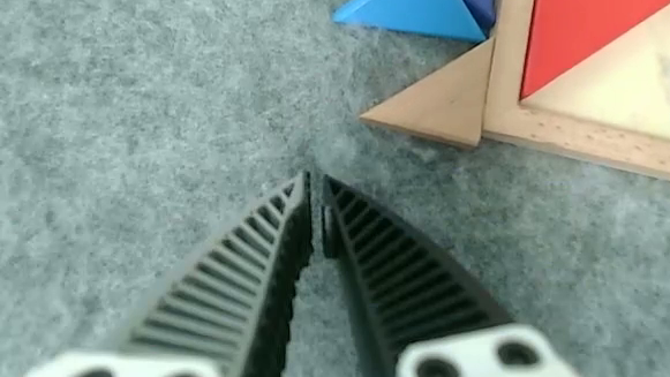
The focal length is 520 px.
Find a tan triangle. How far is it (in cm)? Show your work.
Location: (444, 99)
Edges: (426, 77), (466, 146)
Apparent size = sqrt((466 - 426)^2 + (146 - 77)^2) = 80 px
Actual size ≈ 2.4 cm
Depth = focal length * actual size / apparent size = 520 * 2.4 / 80 = 15.6 cm
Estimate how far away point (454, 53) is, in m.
0.159
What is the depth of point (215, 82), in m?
0.149
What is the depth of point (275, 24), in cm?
15.4
